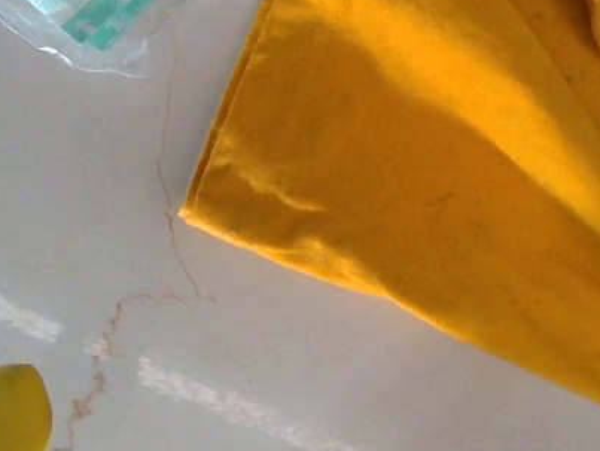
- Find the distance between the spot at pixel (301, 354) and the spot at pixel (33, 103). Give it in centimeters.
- 12.0 cm
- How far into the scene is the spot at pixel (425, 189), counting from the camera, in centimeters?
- 19.8 cm
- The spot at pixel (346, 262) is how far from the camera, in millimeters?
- 190 mm
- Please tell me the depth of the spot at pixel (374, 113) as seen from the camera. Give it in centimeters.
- 18.8 cm
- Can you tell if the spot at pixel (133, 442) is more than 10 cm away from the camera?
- yes
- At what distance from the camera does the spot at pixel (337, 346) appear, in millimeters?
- 214 mm
